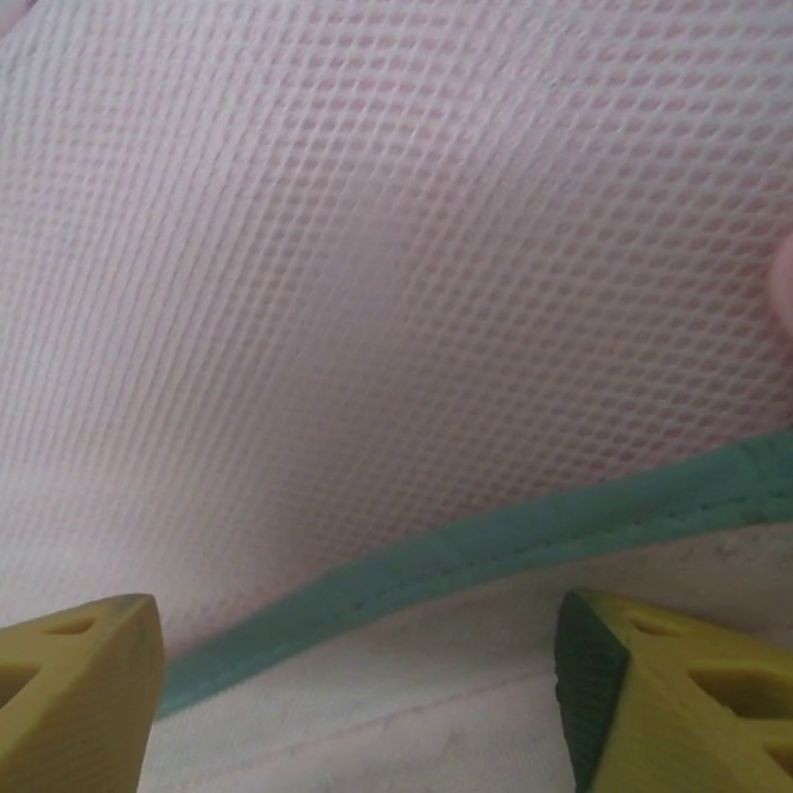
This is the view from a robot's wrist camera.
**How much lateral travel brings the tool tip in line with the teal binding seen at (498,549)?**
1.8 cm right

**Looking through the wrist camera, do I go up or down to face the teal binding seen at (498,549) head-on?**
up

